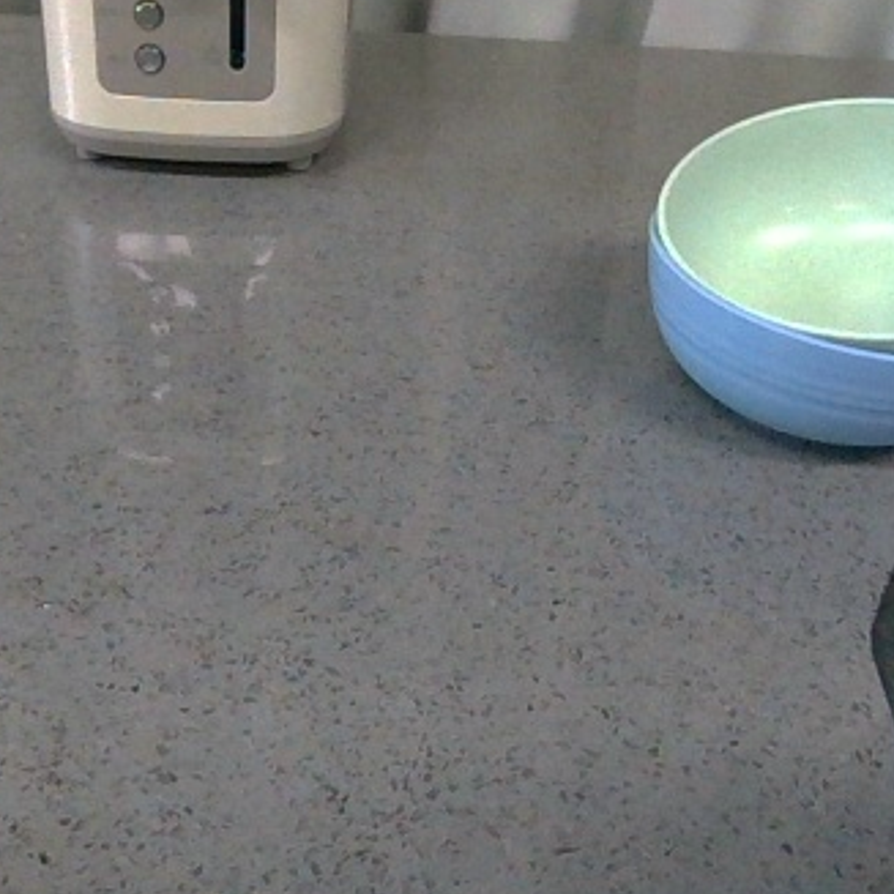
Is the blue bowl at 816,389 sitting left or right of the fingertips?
Right.
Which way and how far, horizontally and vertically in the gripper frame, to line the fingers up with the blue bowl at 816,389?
Right: 0.15 meters, then down: 0.10 meters.
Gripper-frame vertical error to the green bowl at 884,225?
Down: 0.09 meters.
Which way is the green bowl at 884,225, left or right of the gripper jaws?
Right.
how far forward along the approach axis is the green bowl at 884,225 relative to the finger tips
Around 0.31 meters.
